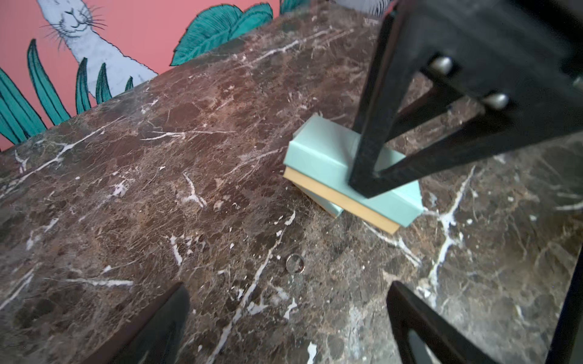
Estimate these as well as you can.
* **lens-to-pixel (505, 160) distance:** 288mm
* **farther of pixel (74, 205) and pixel (190, 96):** Pixel (190, 96)
* **lens-to-pixel (510, 205) distance:** 254mm
* **depth offset pixel (144, 106) relative to pixel (46, 253):** 153mm
* **pixel (348, 274) z-depth:** 226mm
